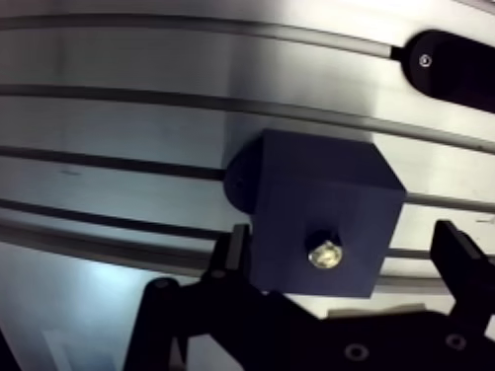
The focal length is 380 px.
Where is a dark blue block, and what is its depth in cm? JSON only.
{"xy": [321, 180], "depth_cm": 18.3}
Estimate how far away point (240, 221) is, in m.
0.27
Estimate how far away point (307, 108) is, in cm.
23.8
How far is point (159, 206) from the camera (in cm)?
26.7
